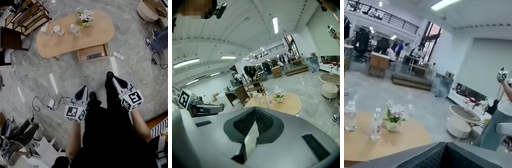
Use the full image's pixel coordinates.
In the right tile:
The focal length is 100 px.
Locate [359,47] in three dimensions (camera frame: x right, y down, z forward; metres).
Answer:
(-2.568, -1.378, 3.402)

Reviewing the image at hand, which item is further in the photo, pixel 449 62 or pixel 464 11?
pixel 449 62

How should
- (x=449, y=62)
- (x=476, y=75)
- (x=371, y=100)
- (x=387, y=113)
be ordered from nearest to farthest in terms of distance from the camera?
(x=387, y=113) → (x=371, y=100) → (x=476, y=75) → (x=449, y=62)

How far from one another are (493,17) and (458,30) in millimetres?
1856

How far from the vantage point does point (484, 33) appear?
283.4 centimetres

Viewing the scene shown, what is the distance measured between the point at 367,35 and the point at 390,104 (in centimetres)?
397.9

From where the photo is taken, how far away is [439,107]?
270.1 cm

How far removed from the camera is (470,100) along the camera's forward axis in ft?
9.646

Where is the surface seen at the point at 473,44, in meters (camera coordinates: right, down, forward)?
(1.639, -1.495, 3.401)

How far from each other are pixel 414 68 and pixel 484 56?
3137mm

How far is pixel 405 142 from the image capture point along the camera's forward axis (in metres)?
0.651

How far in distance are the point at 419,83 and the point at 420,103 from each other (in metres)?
1.503

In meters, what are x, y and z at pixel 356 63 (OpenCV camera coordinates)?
(-2.475, -0.715, 3.204)

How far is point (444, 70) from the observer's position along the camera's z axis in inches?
166.99

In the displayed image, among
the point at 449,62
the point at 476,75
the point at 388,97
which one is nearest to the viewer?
the point at 388,97

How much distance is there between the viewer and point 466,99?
10.020 ft

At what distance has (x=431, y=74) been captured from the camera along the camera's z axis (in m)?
4.997

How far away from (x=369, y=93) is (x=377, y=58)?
4.792ft

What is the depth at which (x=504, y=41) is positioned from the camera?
2.412 meters

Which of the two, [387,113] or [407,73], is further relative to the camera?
[407,73]

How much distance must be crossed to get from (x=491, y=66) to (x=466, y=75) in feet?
3.126

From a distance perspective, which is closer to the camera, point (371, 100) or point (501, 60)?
point (371, 100)

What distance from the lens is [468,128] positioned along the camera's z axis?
5.381 ft
